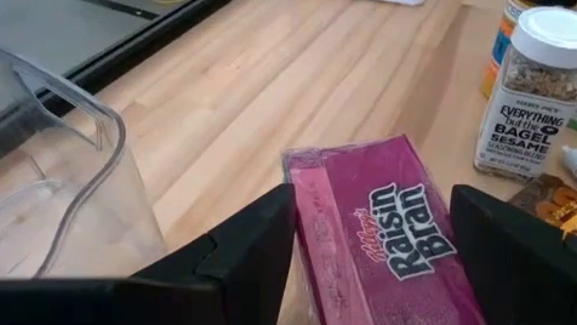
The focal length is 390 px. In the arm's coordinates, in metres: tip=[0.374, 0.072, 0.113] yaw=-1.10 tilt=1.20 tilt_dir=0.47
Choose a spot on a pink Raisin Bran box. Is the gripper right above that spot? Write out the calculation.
Pink Raisin Bran box: at (392, 295)
Spot straight below the gripper: (376, 205)
Gap right in the picture ~ 0.002 m
Gap up in the picture ~ -0.025 m
Picture right, in the arm's axes = (cos(yaw), sin(yaw)) = (cos(-1.10), sin(-1.10)) = (0.454, -0.891)
Picture up, in the arm's axes = (-sin(yaw), cos(yaw)) = (0.891, 0.454)
Move = gap right * picture right + gap up * picture up = 0.002 * (0.454, -0.891) + (-0.025) * (0.891, 0.454) = (-0.021, -0.013) m
New position = tip + move = (0.374, 0.072) + (-0.021, -0.013) = (0.353, 0.059) m
Distance to move = sqrt((-0.021)**2 + (-0.013)**2) = 0.025 m
Lined up (within 0.02 m)? 0.025 >= 0.02, so no
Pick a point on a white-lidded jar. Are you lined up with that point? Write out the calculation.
White-lidded jar: at (559, 36)
Spot straight below the gripper: (376, 205)
Gap right in the picture ~ 0.101 m
Gap up in the picture ~ 0.116 m
Picture right, in the arm's axes = (cos(yaw), sin(yaw)) = (cos(-1.10), sin(-1.10)) = (0.454, -0.891)
Picture up, in the arm's axes = (-sin(yaw), cos(yaw)) = (0.891, 0.454)
Move = gap right * picture right + gap up * picture up = 0.101 * (0.454, -0.891) + 0.116 * (0.891, 0.454) = (0.149, -0.037) m
New position = tip + move = (0.374, 0.072) + (0.149, -0.037) = (0.523, 0.035) m
Distance to move = sqrt(0.149**2 + (-0.037)**2) = 0.154 m
Lined up (within 0.02 m)? 0.154 >= 0.02, so no
